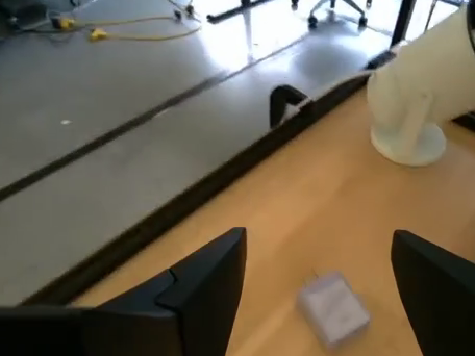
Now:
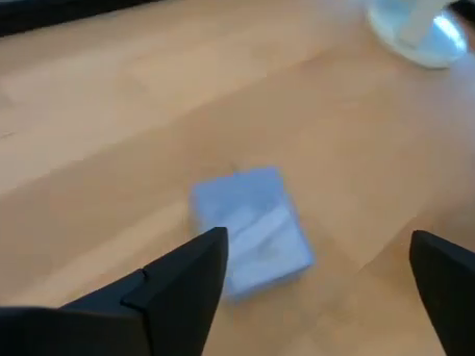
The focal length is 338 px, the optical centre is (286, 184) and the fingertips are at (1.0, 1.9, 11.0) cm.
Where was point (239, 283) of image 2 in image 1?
[331, 337]
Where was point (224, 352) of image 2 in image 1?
out of view
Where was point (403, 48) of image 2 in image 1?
[401, 158]
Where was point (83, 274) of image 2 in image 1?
[250, 350]
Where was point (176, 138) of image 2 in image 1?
[278, 262]
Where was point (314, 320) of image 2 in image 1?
[380, 351]
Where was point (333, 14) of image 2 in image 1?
[350, 146]
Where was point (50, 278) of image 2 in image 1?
[235, 355]
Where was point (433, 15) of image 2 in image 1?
[416, 129]
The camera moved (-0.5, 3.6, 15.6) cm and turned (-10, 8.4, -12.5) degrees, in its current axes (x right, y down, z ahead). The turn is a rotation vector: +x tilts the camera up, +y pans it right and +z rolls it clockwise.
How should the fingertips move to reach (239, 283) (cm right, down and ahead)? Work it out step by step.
Same point in image 1: (331, 337)
Lens distortion: small, but the shift is too small to rely on once the turn is undone
Estimated depth ≈ 14.3 cm
Right of the camera = (x - centre x) × depth / focal length = (239 - 286) × 14.3 / 338 = -2.0 cm
Down from the camera = (y - centre y) × depth / focal length = (283 - 184) × 14.3 / 338 = 4.2 cm
From the fingertips = (right, down, depth) - fingertips = (-2.0, 4.2, 14.3) - (1.0, 1.9, 11.0) = (-3.0, 2.3, 3.3) cm
Between the fingers? no
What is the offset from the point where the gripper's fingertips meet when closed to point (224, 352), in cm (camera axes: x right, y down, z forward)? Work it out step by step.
Same point in image 1: out of view, so can't triangulate
Estimated depth ≈ 15.2 cm
Right of the camera = (x - centre x) × depth / focal length = (224 - 286) × 15.2 / 338 = -2.8 cm
Down from the camera = (y - centre y) × depth / focal length = (352 - 184) × 15.2 / 338 = 7.6 cm
From the fingertips = (right, down, depth) - fingertips = (-2.8, 7.6, 15.2) - (1.0, 1.9, 11.0) = (-3.8, 5.7, 4.2) cm
Between the fingers? no
